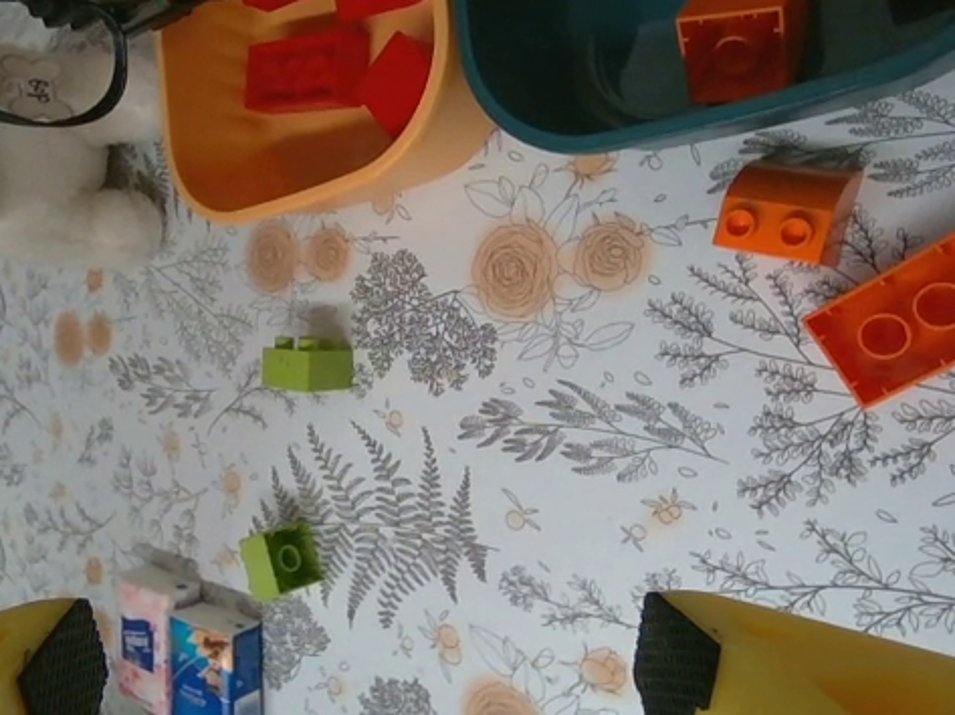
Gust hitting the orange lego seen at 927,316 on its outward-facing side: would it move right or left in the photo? left
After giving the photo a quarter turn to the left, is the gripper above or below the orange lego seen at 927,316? below
